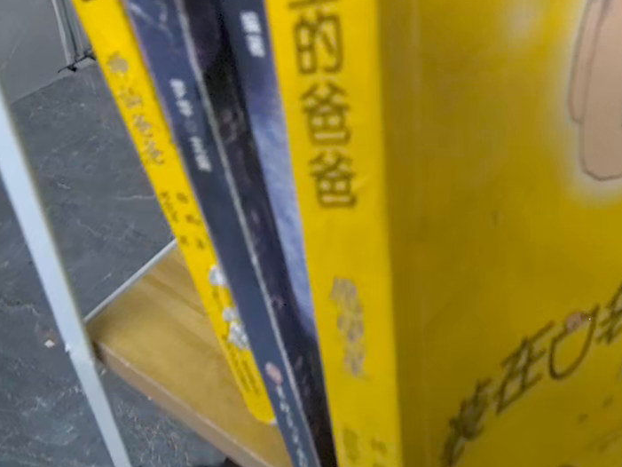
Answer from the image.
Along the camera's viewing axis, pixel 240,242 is 11.0 cm out.
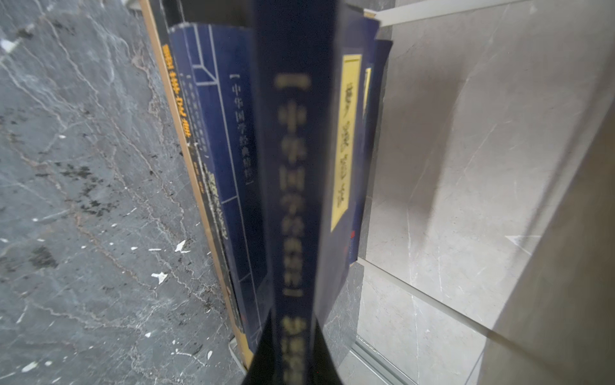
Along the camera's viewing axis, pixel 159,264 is 16.1 cm out.
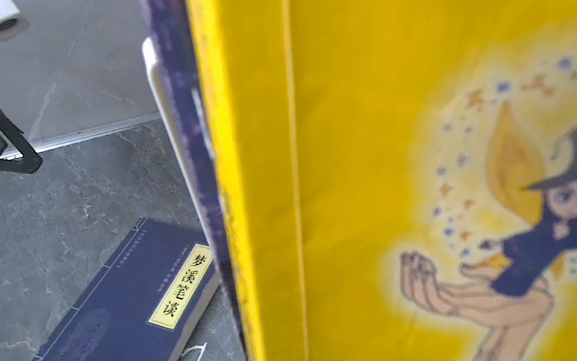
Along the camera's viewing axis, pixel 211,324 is 46.0 cm out.
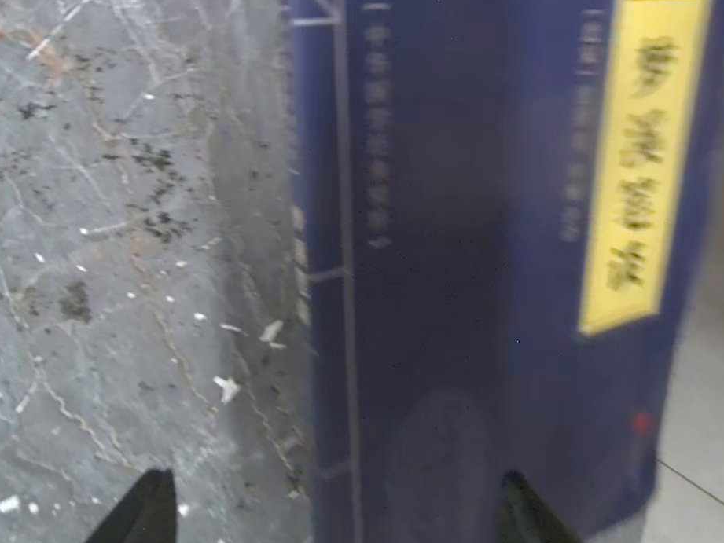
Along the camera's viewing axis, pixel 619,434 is 19.4 cm out.
